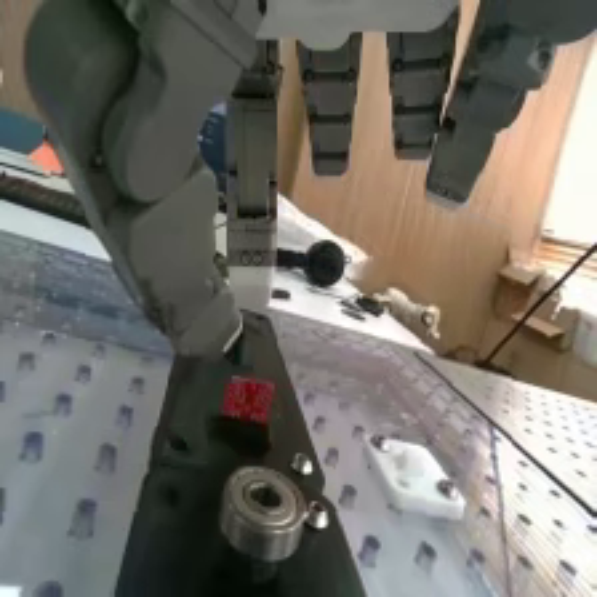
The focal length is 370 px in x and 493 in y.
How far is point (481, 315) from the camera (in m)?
3.218
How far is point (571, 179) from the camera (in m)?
3.088
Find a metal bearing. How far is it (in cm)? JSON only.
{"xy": [262, 515], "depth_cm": 9.9}
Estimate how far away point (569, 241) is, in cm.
298.0
